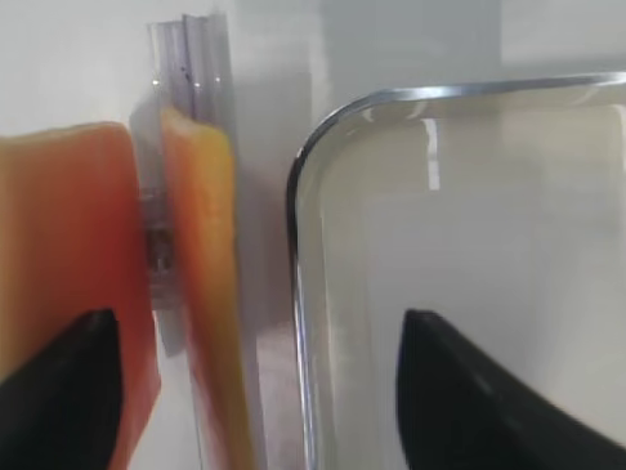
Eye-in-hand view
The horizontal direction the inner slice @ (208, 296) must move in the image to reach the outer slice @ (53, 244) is left.
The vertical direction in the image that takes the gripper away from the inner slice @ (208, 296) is down.
